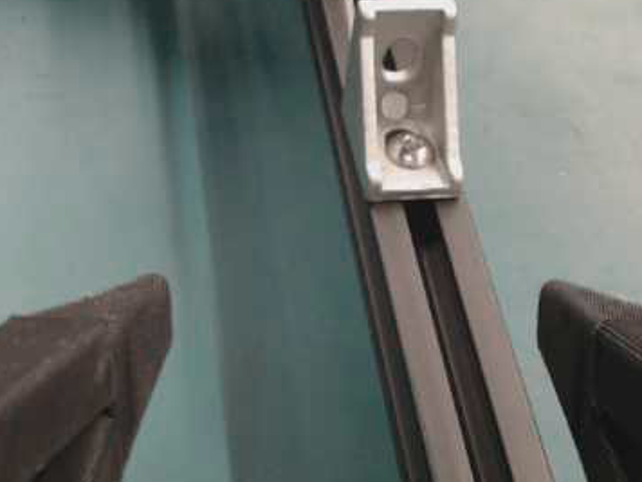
<question>Work out how far the point at (2, 40) is from the camera's viewpoint.</question>
<answer>30.0 centimetres</answer>
<question>If I'm looking through this camera, how far away is the point at (348, 289)?</question>
<answer>25.2 centimetres</answer>
<question>Quick check: how far is the point at (293, 107) from the point at (2, 40)?</question>
<answer>7.7 centimetres</answer>
